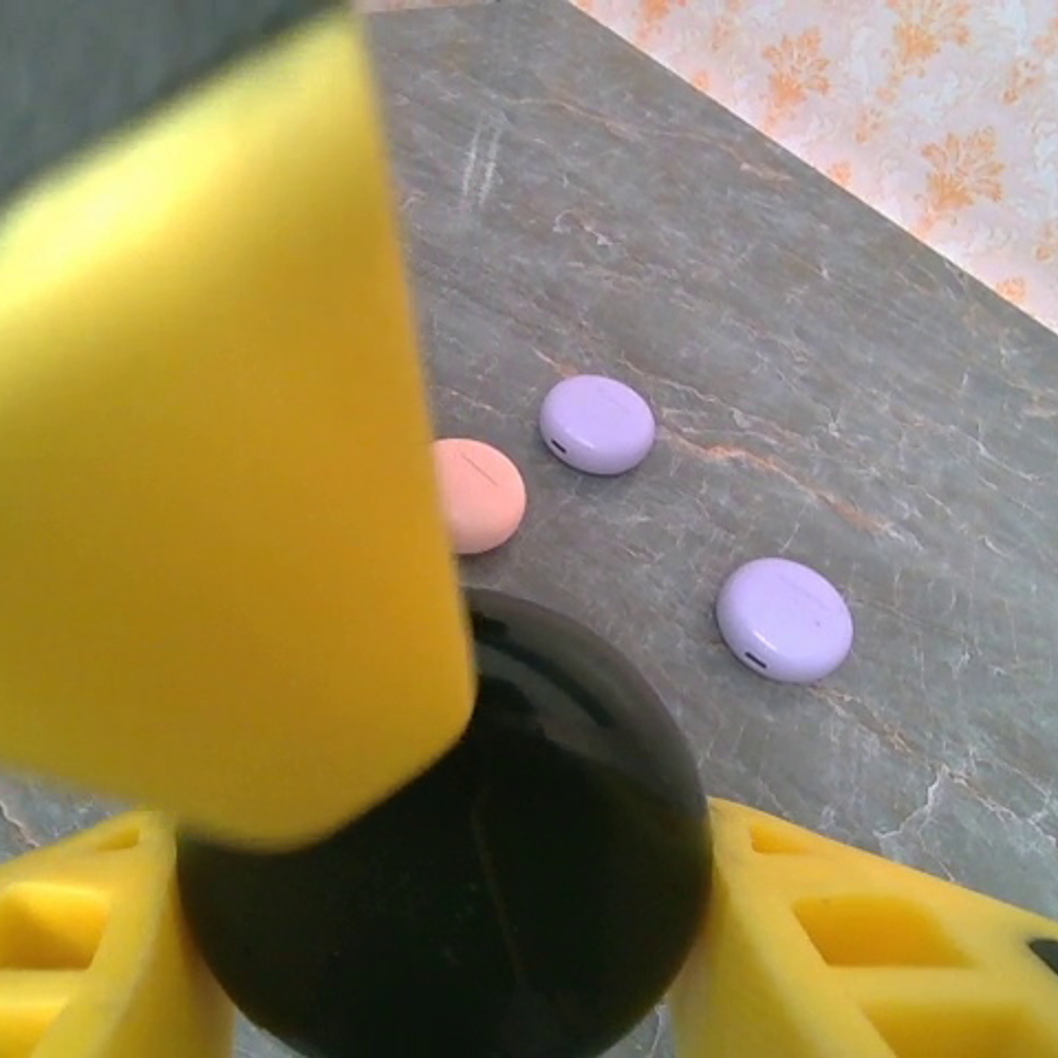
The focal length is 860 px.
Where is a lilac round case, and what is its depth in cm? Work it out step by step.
Location: (596, 424)
Edges: (545, 399), (648, 450)
Apparent size = √((648 - 545)² + (450 - 399)²) = 115 px
Physical size ≈ 4.8 cm
Distance = focal length · physical size / apparent size = 860 · 4.8 / 115 = 35.9 cm
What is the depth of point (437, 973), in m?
0.071
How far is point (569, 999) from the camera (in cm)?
7.3
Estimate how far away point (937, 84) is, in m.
0.538
